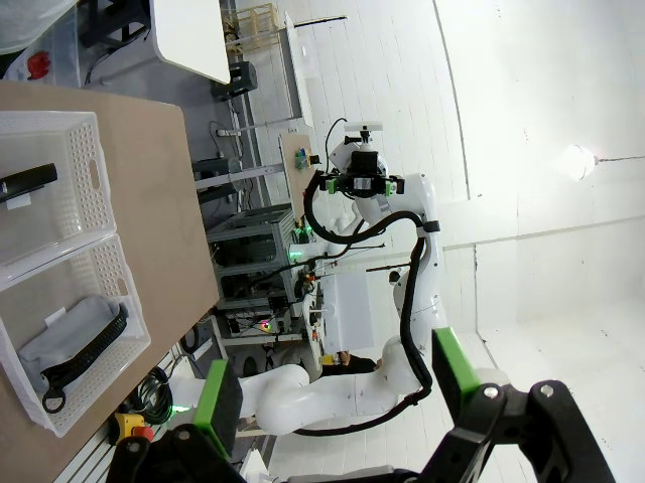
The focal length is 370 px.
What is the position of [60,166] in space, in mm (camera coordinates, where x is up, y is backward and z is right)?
(138, -503, -449)

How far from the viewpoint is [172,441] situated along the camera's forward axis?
98mm

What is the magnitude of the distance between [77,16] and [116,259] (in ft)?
5.753

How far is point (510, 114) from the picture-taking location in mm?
3747

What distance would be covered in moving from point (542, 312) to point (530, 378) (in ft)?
4.278

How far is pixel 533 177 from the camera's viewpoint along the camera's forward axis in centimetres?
387.6

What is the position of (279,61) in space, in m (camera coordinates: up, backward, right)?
(2.271, -4.069, -0.532)

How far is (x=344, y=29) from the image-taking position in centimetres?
380.2

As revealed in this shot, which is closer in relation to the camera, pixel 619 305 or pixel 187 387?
pixel 187 387

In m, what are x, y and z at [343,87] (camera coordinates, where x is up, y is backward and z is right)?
(1.869, -3.989, 0.233)

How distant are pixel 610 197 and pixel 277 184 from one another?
4433mm

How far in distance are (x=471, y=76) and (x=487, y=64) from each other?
27.2cm

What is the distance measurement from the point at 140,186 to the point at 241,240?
2.192 m

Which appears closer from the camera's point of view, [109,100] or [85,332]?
[85,332]

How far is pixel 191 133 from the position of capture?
2.807 metres

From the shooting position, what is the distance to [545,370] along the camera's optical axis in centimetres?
335.7

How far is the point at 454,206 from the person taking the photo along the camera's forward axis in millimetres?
4139

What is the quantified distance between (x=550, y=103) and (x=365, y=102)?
231.3cm

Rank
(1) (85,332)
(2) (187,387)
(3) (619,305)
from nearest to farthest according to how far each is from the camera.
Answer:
(1) (85,332) < (2) (187,387) < (3) (619,305)

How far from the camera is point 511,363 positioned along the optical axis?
367.7cm

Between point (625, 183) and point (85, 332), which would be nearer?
point (85, 332)

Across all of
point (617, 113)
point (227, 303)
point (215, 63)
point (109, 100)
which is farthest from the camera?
point (617, 113)

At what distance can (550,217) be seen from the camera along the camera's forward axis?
3.956 metres
